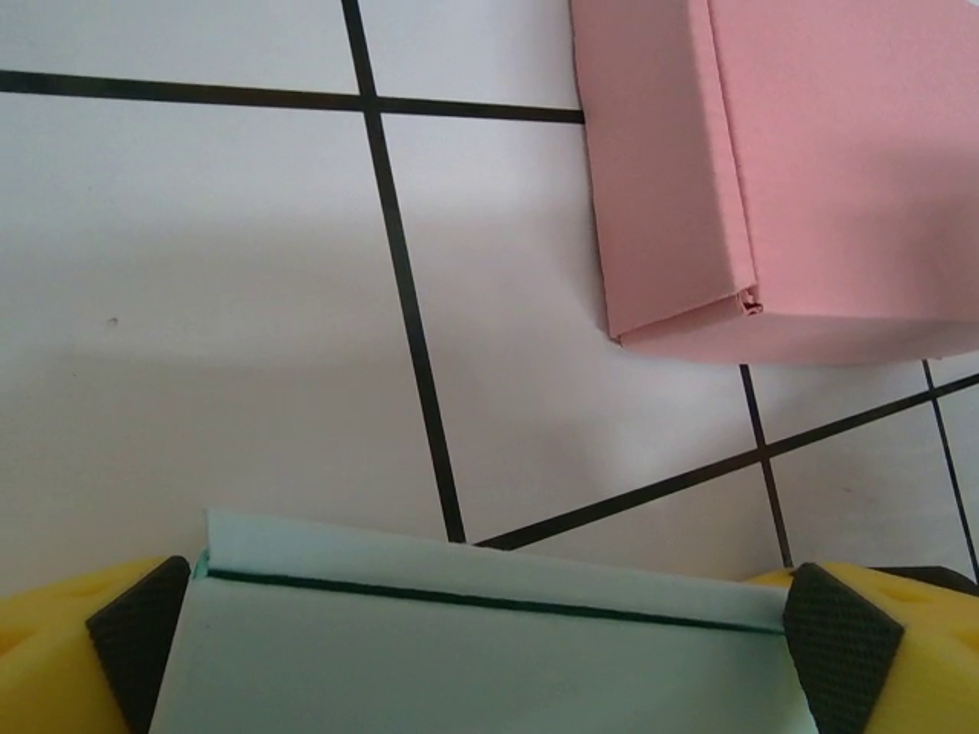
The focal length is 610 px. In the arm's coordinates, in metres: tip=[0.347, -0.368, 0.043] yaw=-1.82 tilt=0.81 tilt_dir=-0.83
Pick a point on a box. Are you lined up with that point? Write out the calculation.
Box: pixel (461, 679)
Where the gripper would land if lowered vertically: (495, 590)
Offset right in the picture ≈ -0.009 m
Offset up in the picture ≈ -0.010 m
Picture right, in the arm's axes = (cos(yaw), sin(yaw)) = (cos(-1.82), sin(-1.82)) = (-0.247, -0.969)
Picture up, in the arm's axes = (-sin(yaw), cos(yaw)) = (0.969, -0.247)
Move = offset right × picture right + offset up × picture up = -0.009 × (-0.247, -0.969) + (-0.010) × (0.969, -0.247) = (-0.007, 0.011) m
New position = tip + move = (0.347, -0.368) + (-0.007, 0.011) = (0.340, -0.357) m
Distance to move = √((-0.007)² + 0.011²) = 0.013 m
Lined up (within 0.02 m)? 0.013 < 0.02, so yes
